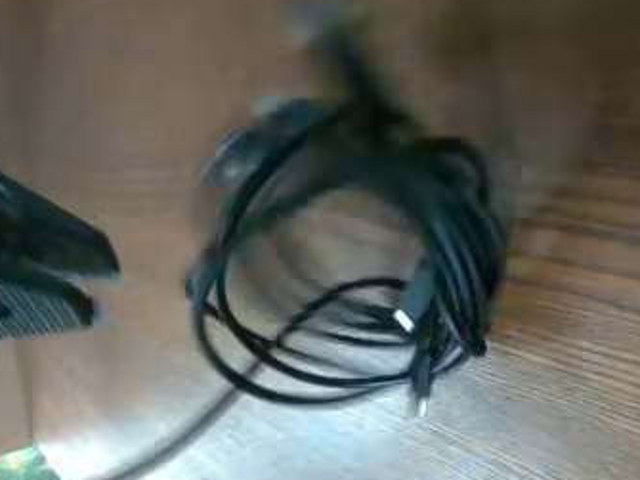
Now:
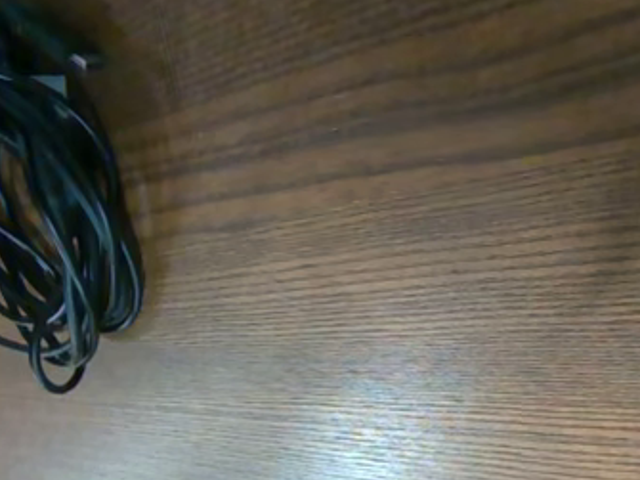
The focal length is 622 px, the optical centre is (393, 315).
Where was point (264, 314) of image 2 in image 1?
[635, 411]
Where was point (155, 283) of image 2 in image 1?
[505, 326]
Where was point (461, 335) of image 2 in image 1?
out of view
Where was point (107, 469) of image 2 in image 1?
[333, 456]
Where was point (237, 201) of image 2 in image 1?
out of view
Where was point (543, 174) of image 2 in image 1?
out of view
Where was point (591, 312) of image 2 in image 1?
out of view
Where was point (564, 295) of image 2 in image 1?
out of view
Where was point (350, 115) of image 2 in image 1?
out of view
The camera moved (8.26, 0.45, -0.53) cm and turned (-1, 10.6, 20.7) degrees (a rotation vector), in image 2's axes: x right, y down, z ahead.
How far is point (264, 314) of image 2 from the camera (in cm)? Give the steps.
Match in image 1: (635, 411)
Lens distortion: small
Corrected for the turn = (635, 411) rotated by (1, -10.6, -20.7) degrees = (527, 329)
Parallax in x = 527 − 264 = 263 px
Pixels from centre = 527 − 393 = 134 px
Depth = (focal length × move right − pixels from centre × move ahead) ÷ parallax = (622 × 8.26 − 134 × (-0.53)) ÷ 263 = (5137.72 − (-71.02)) ÷ 263 = 5208.74 ÷ 263 = 19.8 cm
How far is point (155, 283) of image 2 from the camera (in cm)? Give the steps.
Match in image 1: (505, 326)
Lens distortion: small
Corrected for the turn = (505, 326) rotated by (1, -10.6, -20.7) degrees = (386, 296)
Parallax in x = 386 − 155 = 231 px
Pixels from centre = 386 − 393 = -7 px
Depth = (focal length × move right − pixels from centre × move ahead) ÷ parallax = (622 × 8.26 − (-7) × (-0.53)) ÷ 231 = (5137.72 − 3.71) ÷ 231 = 5134.01 ÷ 231 = 22.2 cm
